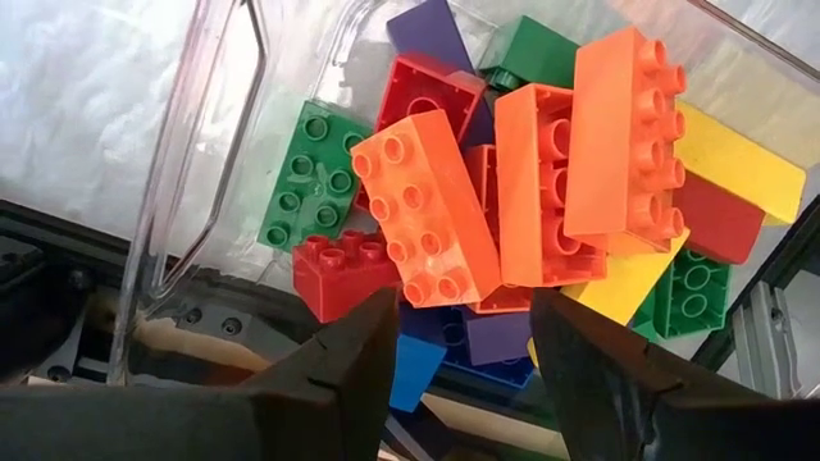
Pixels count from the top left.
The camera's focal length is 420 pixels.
Input: Turn the image a quarter turn anticlockwise: which of the green brick seen at [317, 183] or the purple block seen at [423, 31] is then nearer the left-hand edge? Format: JSON
Output: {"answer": "the purple block"}
Input: If the picture were reflected across its vertical centre line, is the yellow block seen at [715, 153] then to the right or left of the orange block seen at [408, 164]? Format: JSON
Output: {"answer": "left"}
Input: If this photo were printed as a transparency, would the yellow block seen at [715, 153] appear on the left or right when viewed face-down? Format: JSON
Output: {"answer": "left"}
Input: To drag a selection box from the center of the green brick seen at [317, 183] to the center of the red block seen at [342, 268] in top-origin pixel coordinates, would the y displacement be positive or negative? Format: JSON
Output: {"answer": "positive"}
